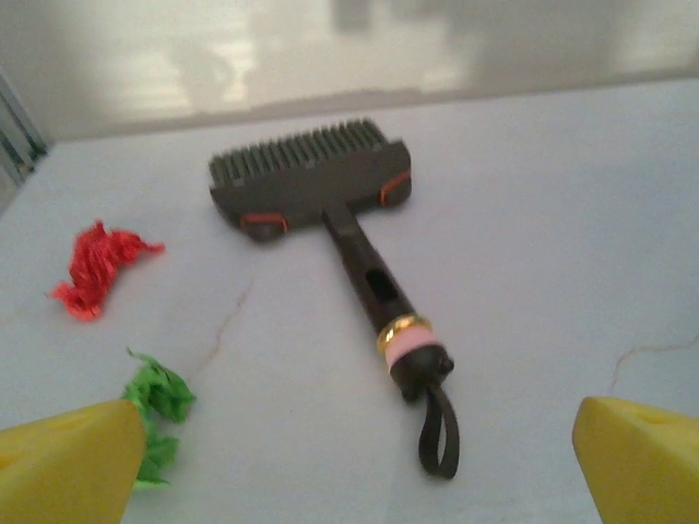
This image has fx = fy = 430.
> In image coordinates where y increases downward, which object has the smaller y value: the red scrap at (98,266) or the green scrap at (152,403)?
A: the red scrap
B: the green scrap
A: the red scrap
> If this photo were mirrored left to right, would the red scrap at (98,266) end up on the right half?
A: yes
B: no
A: yes
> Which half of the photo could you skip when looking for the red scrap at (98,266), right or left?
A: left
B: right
B: right
